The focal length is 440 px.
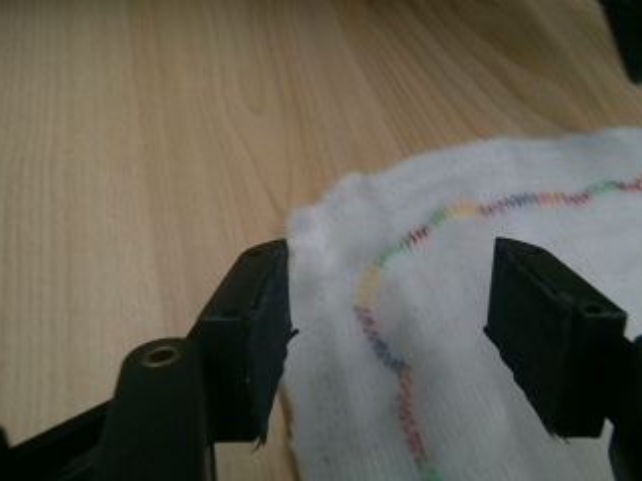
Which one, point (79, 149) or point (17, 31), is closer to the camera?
point (79, 149)

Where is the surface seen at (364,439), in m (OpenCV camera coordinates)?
(0.012, 0.054, 0.116)

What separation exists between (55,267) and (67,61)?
9.6 cm

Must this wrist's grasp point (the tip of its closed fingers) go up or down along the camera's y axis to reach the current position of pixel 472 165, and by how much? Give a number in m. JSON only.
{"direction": "up", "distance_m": 0.035}

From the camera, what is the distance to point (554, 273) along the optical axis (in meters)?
0.077

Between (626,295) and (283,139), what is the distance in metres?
0.133

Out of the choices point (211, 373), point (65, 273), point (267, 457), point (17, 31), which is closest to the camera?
point (211, 373)

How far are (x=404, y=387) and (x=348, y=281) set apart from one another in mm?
36

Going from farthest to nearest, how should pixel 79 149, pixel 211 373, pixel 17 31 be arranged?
pixel 17 31
pixel 79 149
pixel 211 373

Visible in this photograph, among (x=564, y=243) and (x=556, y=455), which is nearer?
(x=556, y=455)

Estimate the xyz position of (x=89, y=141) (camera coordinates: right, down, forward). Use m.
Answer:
(-0.083, -0.036, 0.164)

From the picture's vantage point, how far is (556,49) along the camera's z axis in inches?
7.94

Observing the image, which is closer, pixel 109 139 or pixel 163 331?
pixel 163 331

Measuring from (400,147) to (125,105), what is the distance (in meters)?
0.107

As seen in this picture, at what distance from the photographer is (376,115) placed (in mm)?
175

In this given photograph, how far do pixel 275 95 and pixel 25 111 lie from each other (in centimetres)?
9.3

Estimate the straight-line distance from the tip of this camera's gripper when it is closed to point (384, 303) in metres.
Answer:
0.028

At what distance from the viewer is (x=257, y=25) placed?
20.1 cm

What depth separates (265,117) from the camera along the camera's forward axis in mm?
173

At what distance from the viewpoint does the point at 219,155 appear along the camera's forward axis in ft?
0.533

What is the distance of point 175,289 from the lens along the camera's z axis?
0.448ft

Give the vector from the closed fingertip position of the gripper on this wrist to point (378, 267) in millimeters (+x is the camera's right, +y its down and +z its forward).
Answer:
(1, 2, 30)

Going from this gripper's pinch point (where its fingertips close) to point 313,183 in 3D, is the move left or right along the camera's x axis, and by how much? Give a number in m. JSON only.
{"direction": "left", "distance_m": 0.020}

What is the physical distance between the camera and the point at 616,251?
0.147m

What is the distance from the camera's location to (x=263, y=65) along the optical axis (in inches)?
7.39

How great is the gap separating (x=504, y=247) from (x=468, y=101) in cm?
11.3

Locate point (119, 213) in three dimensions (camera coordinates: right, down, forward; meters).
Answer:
(-0.066, -0.009, 0.149)
